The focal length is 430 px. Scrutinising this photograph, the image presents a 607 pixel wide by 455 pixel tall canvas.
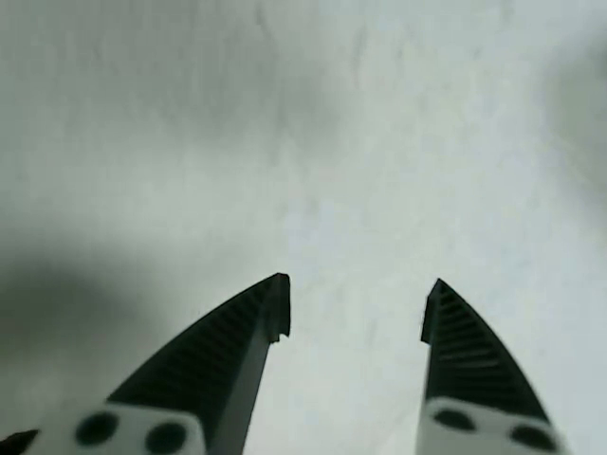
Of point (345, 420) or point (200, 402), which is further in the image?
point (345, 420)

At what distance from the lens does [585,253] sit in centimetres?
20.7

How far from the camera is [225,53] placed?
6.77 inches

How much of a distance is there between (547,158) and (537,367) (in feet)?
0.342

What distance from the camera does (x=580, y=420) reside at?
227 millimetres

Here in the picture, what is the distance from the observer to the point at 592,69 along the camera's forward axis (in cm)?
18.9

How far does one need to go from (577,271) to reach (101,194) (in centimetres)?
22.0

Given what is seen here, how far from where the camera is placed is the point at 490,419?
75 mm

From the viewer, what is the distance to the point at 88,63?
0.551 ft

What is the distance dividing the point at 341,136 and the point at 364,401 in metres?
0.128

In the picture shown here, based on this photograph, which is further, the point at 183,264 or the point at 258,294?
the point at 183,264

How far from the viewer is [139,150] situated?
17.6 centimetres

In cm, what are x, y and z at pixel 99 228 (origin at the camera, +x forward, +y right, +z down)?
(18.1, -8.3, 0.3)

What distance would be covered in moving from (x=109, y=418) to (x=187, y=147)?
12.2 cm

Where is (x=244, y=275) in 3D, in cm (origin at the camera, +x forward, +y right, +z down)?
(19.2, -2.4, 2.4)

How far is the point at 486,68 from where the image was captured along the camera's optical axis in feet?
0.603

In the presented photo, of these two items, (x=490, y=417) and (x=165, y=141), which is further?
(x=165, y=141)

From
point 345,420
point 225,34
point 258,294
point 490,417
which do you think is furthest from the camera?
point 345,420

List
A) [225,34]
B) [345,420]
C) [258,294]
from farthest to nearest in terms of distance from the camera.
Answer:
[345,420] > [225,34] > [258,294]

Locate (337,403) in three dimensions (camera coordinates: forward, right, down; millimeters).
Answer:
(210, 19, 89)

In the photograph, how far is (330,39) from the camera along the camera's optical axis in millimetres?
175

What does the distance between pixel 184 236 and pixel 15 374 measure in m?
0.097

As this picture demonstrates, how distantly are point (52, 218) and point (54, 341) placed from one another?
0.055 m
